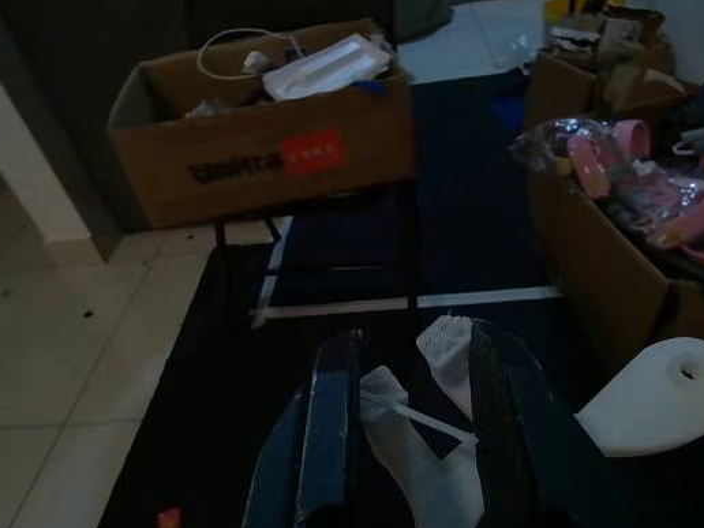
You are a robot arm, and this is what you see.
What's the z-distance of the surface at <64, 455> from the camera? Measure in meters.
Answer: approximately 1.10m
please estimate depth for the surface at <139, 397>
Measure in meters.
Answer: approximately 1.18m
Say how far the surface at <64, 455> is from the surface at <550, 298>. Measure in meters.
Answer: approximately 1.02m
Please report the distance between the lens and the surface at <550, 298>. Measure in meters.
Answer: approximately 1.16m
Depth-wise, the surface at <553, 49> or the surface at <343, 167>: which comes first?
Answer: the surface at <343, 167>
What distance is the surface at <354, 131> from the camera at? Measure in meters.
Answer: approximately 0.85m
At what distance from the camera does the surface at <105, 433> appear? Measure in meters.
Answer: approximately 1.12m
